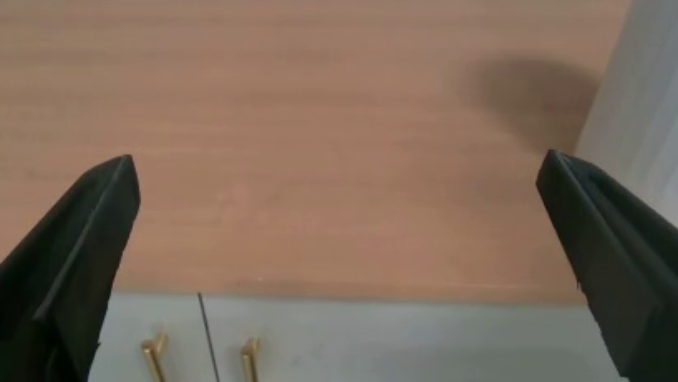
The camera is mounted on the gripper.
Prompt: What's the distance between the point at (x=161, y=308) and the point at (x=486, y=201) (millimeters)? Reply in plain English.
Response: The point at (x=486, y=201) lies at a distance from the point at (x=161, y=308) of about 274 millimeters.

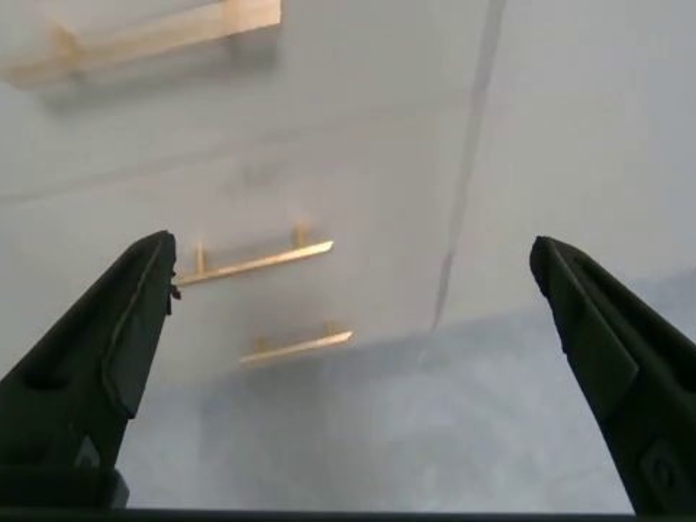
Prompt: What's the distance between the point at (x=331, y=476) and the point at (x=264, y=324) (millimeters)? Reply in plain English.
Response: The point at (x=264, y=324) lies at a distance from the point at (x=331, y=476) of about 314 millimeters.

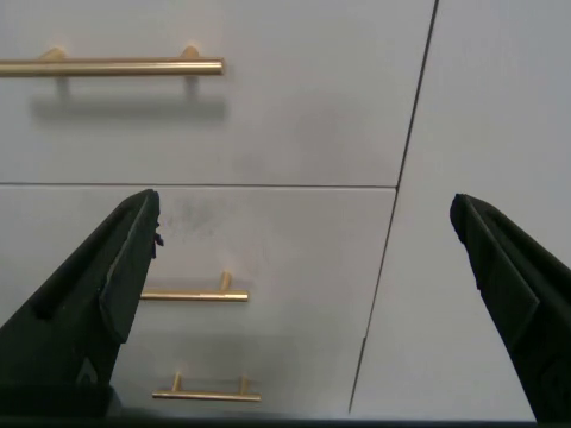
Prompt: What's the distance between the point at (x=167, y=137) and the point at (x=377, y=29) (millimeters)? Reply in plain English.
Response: The point at (x=377, y=29) lies at a distance from the point at (x=167, y=137) of about 181 millimeters.

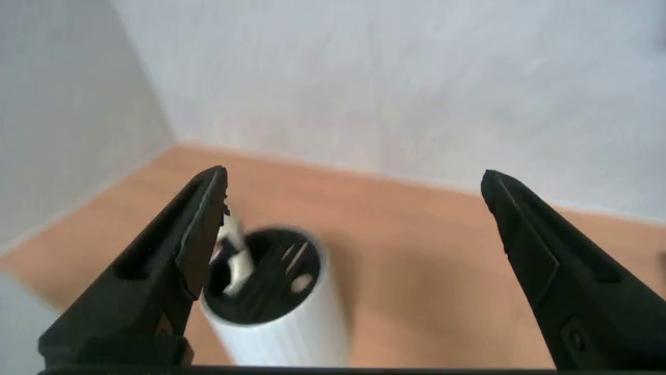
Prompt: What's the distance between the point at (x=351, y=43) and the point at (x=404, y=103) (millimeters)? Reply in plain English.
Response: The point at (x=404, y=103) lies at a distance from the point at (x=351, y=43) of about 170 millimeters.

